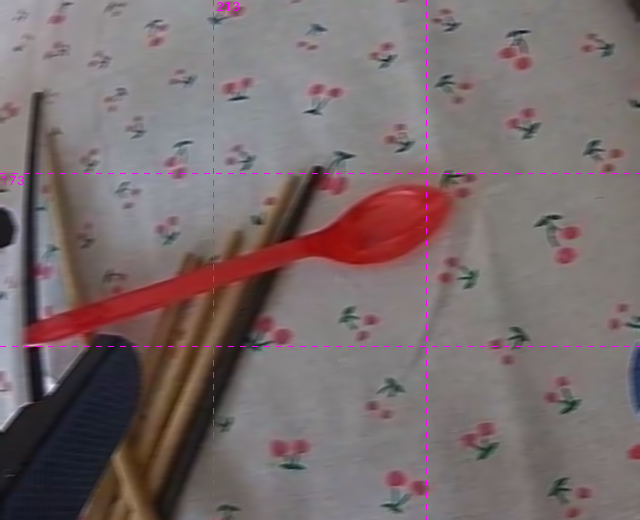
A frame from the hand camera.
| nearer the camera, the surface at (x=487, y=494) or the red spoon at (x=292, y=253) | The surface at (x=487, y=494) |
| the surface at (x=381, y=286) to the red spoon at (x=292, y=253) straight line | 3 cm |
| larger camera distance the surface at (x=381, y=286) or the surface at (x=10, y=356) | The surface at (x=10, y=356) |
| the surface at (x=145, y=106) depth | 27 cm |
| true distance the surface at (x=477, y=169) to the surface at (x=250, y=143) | 10 cm |
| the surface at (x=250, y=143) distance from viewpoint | 24 cm |
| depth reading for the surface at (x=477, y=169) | 20 cm |
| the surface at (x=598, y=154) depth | 19 cm |
